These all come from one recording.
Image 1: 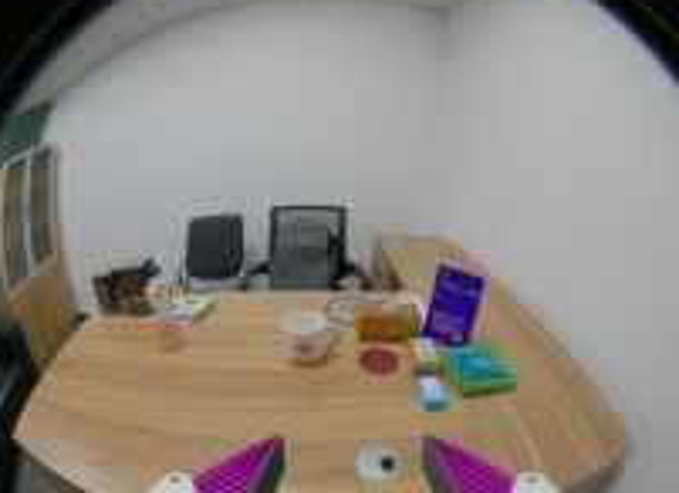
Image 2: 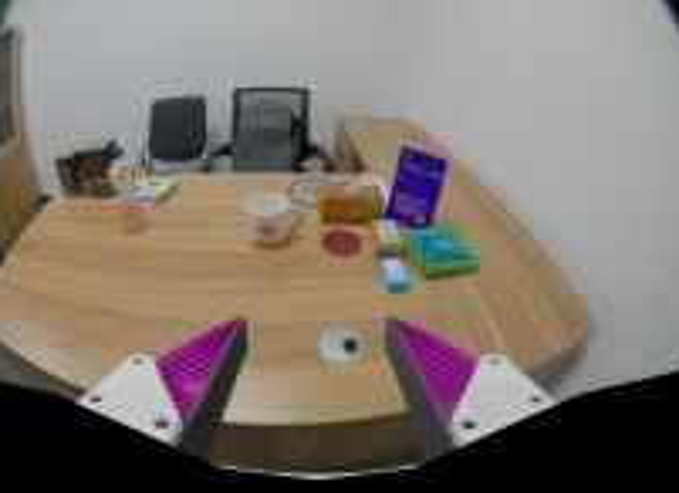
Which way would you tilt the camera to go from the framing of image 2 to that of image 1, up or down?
up
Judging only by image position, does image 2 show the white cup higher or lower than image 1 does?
higher
